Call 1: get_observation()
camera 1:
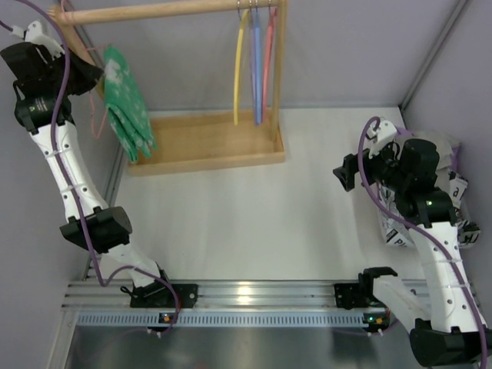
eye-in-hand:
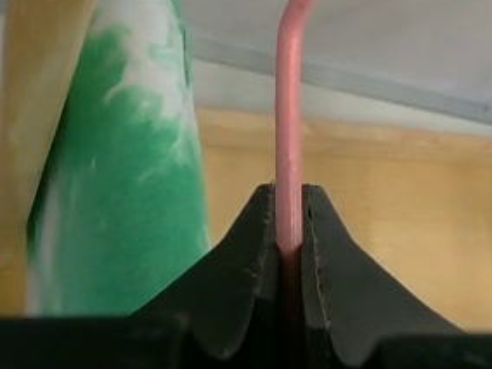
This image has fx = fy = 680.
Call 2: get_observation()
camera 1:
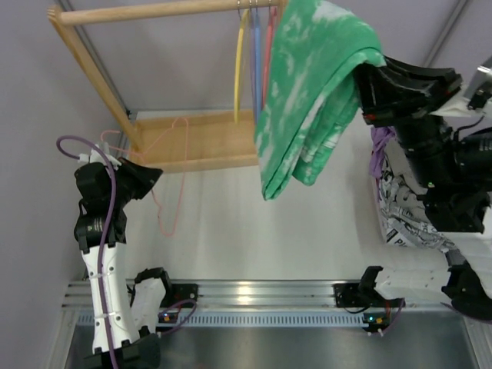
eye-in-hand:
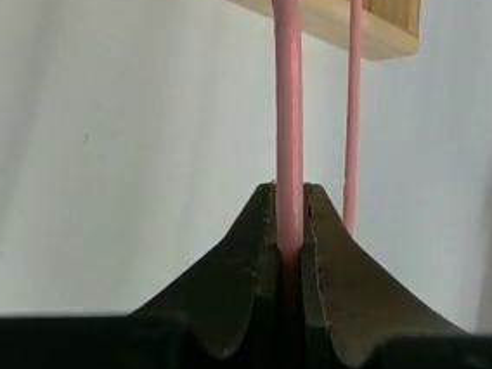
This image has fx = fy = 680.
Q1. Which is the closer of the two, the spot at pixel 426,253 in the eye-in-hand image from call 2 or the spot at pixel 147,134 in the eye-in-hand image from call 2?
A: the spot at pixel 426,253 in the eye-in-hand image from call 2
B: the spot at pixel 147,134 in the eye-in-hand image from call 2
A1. B

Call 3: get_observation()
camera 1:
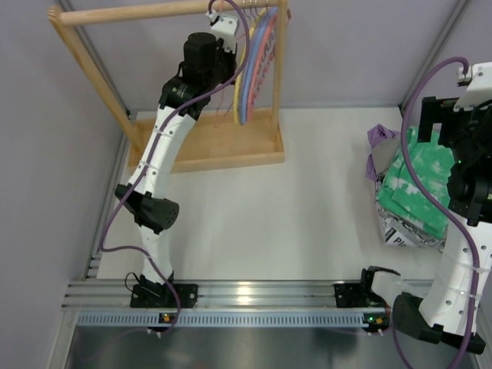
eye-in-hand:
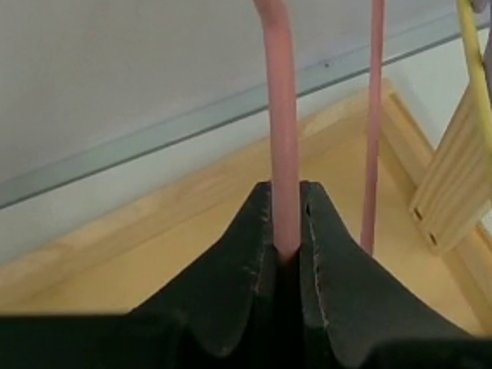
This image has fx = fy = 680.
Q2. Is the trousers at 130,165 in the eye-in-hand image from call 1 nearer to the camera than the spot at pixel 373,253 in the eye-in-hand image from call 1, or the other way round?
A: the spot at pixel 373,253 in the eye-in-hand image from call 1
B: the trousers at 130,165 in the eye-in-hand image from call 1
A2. B

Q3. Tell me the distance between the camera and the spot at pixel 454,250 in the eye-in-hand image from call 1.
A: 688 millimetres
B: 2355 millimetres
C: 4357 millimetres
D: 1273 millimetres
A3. A

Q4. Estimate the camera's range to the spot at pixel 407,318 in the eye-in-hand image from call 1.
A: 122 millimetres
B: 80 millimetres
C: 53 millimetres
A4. B

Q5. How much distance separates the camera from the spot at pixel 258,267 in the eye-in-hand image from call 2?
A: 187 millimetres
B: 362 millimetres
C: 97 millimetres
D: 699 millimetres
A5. C

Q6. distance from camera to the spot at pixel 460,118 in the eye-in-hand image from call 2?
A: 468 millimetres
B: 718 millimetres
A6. B

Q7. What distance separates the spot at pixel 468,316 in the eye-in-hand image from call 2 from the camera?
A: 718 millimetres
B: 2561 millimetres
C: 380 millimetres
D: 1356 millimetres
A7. A

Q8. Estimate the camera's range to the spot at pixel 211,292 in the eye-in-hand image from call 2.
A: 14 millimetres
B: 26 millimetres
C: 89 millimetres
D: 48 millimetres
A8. C

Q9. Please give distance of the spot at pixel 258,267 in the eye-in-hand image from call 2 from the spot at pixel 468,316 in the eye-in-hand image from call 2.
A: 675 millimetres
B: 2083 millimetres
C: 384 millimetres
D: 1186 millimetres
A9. A

